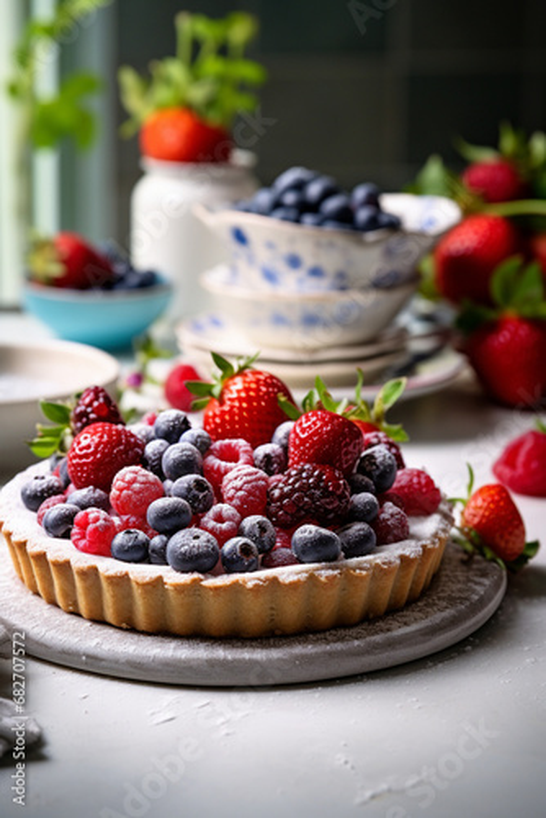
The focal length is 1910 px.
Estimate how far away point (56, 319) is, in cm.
144.2
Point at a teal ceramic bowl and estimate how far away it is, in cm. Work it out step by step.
Position in the image: (97, 313)
Opposite edges: (25, 308), (161, 313)
Size in pixels = sqrt((161 - 25)^2 + (313 - 308)^2) = 136 px
Physical size ≈ 10.3 cm
Distance = focal length * physical size / size in pixels = 1910 * 10.3 / 136 = 144.7 cm
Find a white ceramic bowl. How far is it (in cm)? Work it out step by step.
Position in the image: (329, 249)
Opposite edges: (231, 256), (460, 216)
Size in pixels = sqrt((460 - 231)^2 + (256 - 216)^2) = 232 px
Physical size ≈ 16.0 cm
Distance = focal length * physical size / size in pixels = 1910 * 16.0 / 232 = 131.7 cm
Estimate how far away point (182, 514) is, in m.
0.988
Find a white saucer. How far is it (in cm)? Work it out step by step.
Position in the image: (324, 359)
Opposite edges: (180, 342), (461, 368)
Size in pixels = sqrt((461 - 180)^2 + (368 - 342)^2) = 282 px
Physical size ≈ 19.8 cm
Distance = focal length * physical size / size in pixels = 1910 * 19.8 / 282 = 134.1 cm
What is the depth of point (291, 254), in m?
1.306
